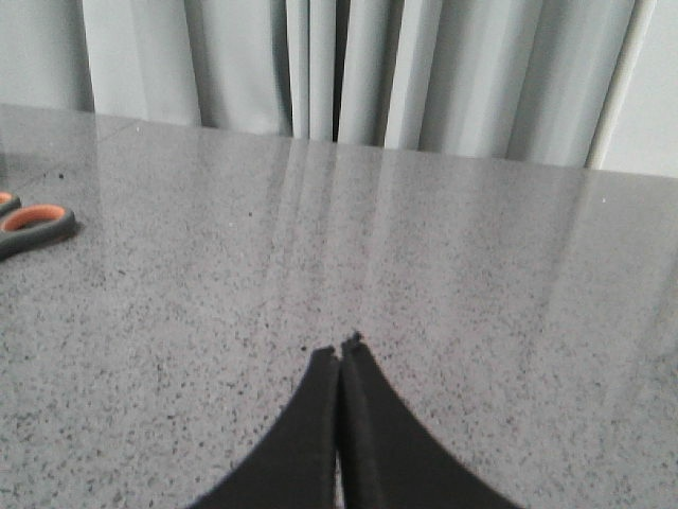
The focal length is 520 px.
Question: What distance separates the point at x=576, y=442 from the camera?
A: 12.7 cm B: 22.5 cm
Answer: B: 22.5 cm

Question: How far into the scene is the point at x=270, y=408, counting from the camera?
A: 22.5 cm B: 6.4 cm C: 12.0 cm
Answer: A: 22.5 cm

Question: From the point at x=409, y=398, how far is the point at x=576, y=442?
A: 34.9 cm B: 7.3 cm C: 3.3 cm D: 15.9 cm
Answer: B: 7.3 cm

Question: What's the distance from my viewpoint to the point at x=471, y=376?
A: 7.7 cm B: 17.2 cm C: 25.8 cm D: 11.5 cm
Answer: C: 25.8 cm

